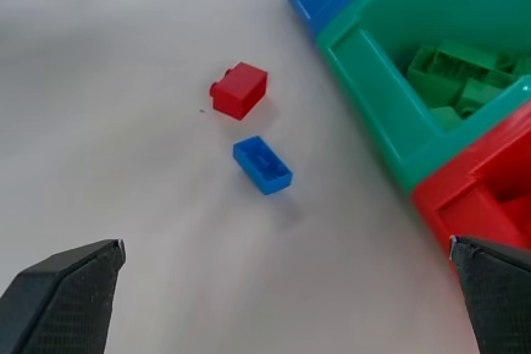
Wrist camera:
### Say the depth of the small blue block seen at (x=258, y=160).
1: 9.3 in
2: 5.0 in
1: 9.3 in

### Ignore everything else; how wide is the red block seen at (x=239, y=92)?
0.9 in.

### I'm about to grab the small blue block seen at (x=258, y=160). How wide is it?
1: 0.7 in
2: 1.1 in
1: 0.7 in

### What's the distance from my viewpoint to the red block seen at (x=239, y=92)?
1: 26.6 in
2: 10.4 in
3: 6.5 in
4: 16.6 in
2: 10.4 in

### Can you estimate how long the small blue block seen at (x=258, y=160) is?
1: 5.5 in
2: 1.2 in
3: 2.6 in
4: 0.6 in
2: 1.2 in

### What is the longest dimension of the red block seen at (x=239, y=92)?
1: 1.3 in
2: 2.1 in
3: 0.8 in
1: 1.3 in

